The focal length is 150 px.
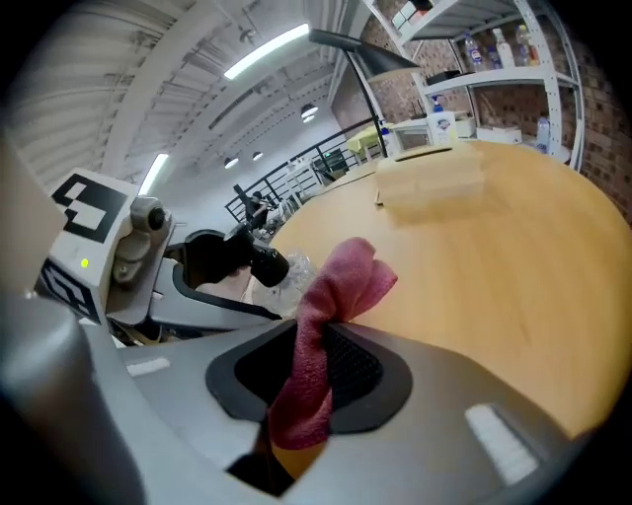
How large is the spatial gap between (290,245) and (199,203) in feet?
15.667

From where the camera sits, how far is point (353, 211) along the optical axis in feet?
1.255

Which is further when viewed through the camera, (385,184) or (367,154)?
(367,154)

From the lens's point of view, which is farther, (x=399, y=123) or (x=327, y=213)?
(x=399, y=123)

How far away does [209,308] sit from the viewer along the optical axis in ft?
0.265

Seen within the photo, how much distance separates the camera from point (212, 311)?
8.1 centimetres

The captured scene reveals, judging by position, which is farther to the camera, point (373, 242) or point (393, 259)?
point (373, 242)

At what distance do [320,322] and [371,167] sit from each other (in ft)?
2.127

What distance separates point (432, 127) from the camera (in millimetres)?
765

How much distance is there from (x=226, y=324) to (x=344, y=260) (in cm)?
9.1

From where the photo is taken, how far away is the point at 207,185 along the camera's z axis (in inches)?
149.70

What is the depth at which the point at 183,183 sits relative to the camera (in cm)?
324.2

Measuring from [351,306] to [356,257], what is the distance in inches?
1.44

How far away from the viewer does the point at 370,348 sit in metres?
0.063

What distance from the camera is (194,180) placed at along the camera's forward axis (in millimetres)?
3541

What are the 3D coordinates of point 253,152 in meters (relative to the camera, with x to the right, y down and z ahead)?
(-1.854, -2.912, 3.906)

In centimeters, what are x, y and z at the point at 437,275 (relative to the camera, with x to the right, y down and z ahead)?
(16.0, 3.6, 16.1)
